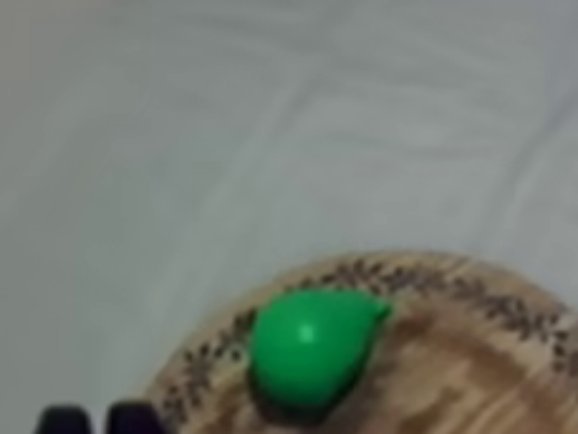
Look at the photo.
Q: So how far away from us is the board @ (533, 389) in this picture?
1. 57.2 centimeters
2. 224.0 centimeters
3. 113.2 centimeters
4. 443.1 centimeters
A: 1.
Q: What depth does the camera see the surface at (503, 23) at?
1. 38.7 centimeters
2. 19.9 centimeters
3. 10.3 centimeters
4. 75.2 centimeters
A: 4.
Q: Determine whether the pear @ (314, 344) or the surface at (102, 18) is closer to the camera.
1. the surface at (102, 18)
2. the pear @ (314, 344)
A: 2.
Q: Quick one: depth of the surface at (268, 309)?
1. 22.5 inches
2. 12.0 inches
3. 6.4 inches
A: 1.
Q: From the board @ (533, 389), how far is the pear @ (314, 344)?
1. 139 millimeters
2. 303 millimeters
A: 1.
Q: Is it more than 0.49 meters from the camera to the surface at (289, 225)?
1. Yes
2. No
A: 1.
